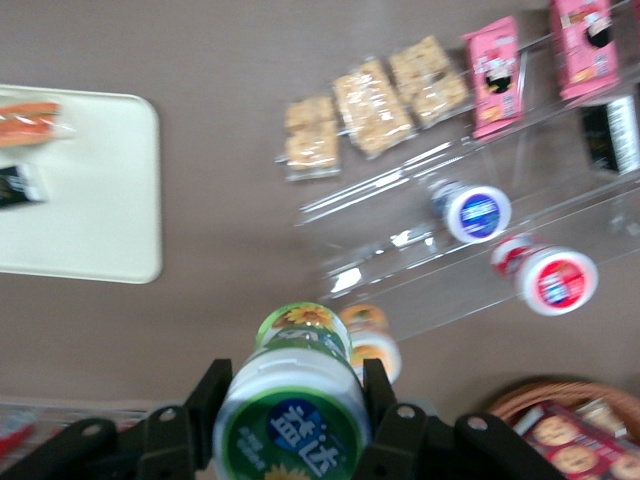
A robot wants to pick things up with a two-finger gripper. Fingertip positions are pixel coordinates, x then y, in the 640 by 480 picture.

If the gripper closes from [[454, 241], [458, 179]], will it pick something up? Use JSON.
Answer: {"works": true}

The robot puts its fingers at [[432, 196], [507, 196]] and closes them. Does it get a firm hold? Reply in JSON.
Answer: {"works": true}

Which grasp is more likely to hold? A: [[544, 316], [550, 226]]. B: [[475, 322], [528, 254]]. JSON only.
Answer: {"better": "A", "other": "finger_hits_object"}

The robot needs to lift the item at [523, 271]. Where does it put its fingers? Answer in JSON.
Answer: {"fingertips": [[515, 307], [568, 235]]}

